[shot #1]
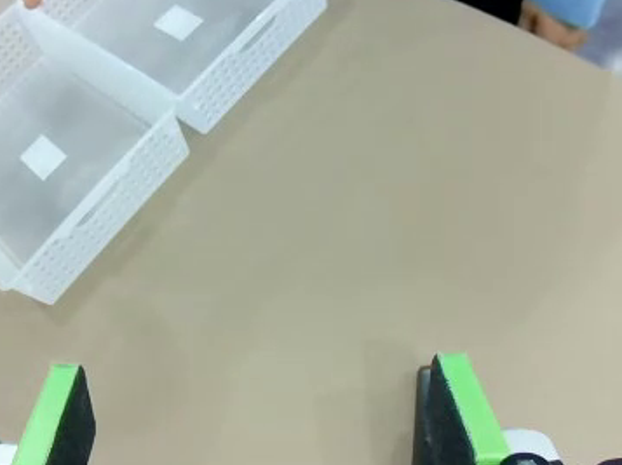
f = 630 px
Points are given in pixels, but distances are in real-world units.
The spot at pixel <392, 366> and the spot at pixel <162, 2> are 47.6 centimeters apart.
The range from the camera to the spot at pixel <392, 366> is 46.5 centimeters.
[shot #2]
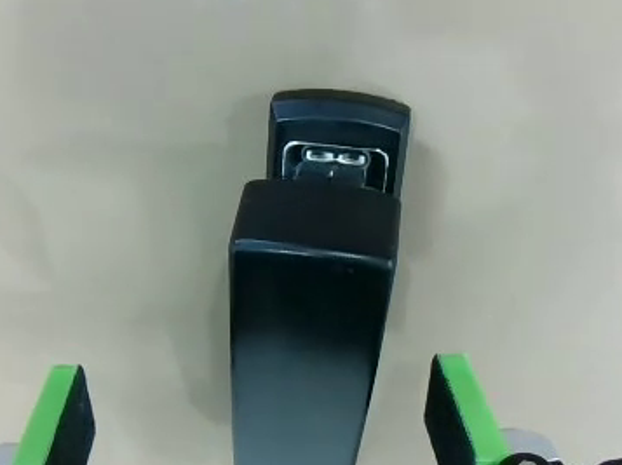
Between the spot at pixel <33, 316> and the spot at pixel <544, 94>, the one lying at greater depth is the spot at pixel <33, 316>.
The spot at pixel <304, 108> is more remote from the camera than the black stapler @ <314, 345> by 2.8 centimeters.
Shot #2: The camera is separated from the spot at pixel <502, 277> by 16.1 centimeters.
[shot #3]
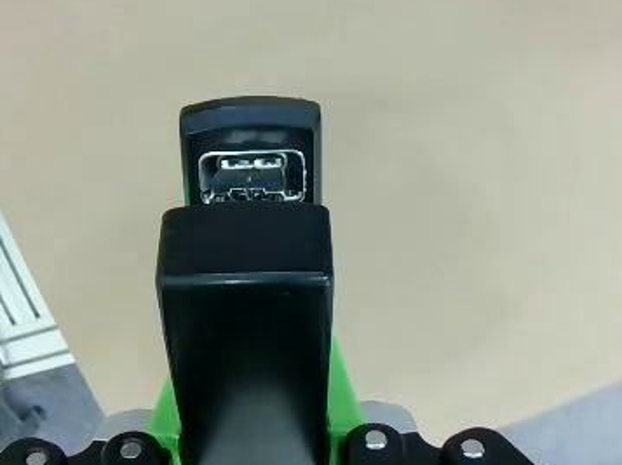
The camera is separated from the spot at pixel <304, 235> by 9.6 centimeters.
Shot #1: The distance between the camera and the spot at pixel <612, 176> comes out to 49.5 centimeters.
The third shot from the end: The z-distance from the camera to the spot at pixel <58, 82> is 65.2 centimeters.
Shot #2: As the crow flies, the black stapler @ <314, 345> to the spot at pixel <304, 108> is 5.5 centimeters.
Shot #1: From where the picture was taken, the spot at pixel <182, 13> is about 66.1 centimeters away.
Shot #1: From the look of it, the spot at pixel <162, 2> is 67.5 centimeters from the camera.
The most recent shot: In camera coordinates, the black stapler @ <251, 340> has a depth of 9.7 centimeters.
